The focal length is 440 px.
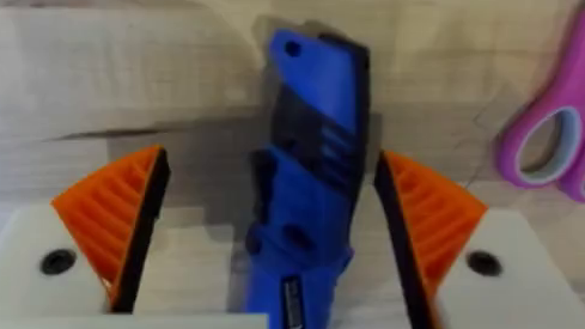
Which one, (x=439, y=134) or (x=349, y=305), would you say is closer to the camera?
(x=439, y=134)

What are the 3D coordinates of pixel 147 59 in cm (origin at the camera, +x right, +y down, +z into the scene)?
(-6.9, -5.1, 20.5)

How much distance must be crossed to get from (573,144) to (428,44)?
0.312 feet

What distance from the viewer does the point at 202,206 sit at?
23.6cm

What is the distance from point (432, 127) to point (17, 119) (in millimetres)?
213

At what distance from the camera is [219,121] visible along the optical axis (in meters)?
0.22

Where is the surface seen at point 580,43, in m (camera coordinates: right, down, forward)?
(0.145, -0.061, 0.228)

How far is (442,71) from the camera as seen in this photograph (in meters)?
0.23

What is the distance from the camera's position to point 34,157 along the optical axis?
0.21m

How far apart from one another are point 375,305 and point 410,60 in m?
0.15

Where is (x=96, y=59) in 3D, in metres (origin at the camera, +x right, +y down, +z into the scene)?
(-0.093, -0.050, 0.200)

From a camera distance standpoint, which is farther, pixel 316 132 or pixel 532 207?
pixel 532 207

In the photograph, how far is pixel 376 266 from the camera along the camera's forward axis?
0.27 m

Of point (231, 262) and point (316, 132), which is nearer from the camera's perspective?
point (316, 132)

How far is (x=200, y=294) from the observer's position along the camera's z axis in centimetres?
25.5

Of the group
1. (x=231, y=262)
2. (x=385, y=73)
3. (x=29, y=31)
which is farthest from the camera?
(x=231, y=262)

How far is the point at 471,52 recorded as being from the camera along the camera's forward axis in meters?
0.23

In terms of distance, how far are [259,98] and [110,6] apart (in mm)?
82

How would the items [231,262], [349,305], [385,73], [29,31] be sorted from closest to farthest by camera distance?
[29,31] < [385,73] < [231,262] < [349,305]

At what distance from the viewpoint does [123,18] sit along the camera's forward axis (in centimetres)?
19.6

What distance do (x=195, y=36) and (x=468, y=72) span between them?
142 millimetres

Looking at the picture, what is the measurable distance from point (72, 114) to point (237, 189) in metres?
0.09

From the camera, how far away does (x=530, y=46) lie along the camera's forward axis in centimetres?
23.6
